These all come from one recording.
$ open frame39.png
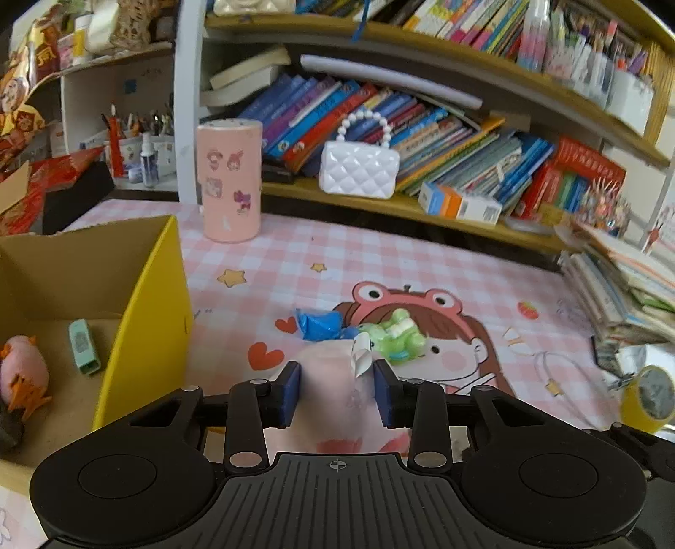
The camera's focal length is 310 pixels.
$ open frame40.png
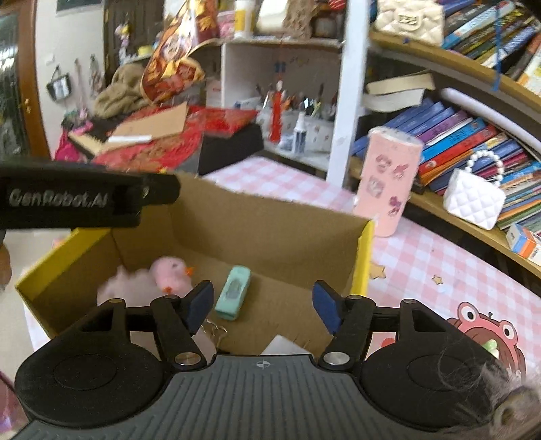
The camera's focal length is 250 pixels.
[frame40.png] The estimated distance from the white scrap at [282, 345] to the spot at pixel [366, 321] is 0.156 m.
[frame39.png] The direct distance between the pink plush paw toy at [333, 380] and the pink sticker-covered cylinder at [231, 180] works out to 0.325 m.
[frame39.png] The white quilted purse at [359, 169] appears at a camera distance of 0.470 m.
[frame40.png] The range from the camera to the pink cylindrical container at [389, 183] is 0.328 m.
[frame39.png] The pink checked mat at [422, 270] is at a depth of 0.432 m.
